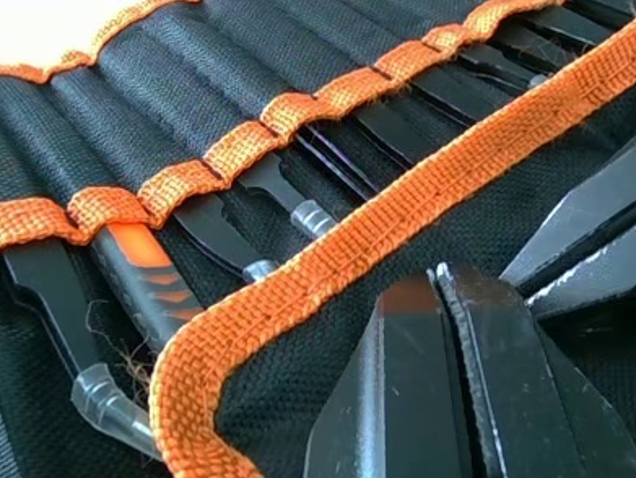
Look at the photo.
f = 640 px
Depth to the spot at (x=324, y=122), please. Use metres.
0.138 metres.

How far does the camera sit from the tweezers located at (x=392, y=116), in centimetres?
14.0 centimetres.

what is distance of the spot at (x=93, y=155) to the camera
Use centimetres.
13.3 centimetres.

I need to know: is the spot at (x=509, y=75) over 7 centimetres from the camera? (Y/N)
Y.

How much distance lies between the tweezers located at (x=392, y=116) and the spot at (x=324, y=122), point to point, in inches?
0.6 inches.

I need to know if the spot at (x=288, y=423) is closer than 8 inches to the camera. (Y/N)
Y.

